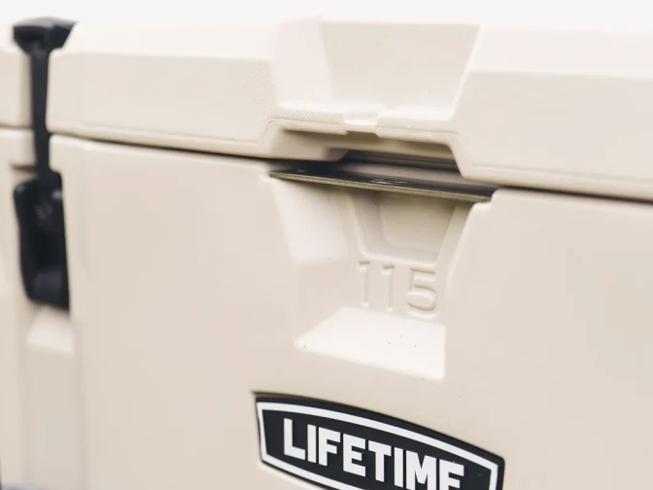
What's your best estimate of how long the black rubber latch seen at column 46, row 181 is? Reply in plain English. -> 6.0 inches.
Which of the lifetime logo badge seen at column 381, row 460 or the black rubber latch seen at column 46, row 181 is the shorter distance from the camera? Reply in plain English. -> It looks like the lifetime logo badge is nearer.
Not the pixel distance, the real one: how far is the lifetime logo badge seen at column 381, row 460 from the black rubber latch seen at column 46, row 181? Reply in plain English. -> Looks like 10.4 inches.
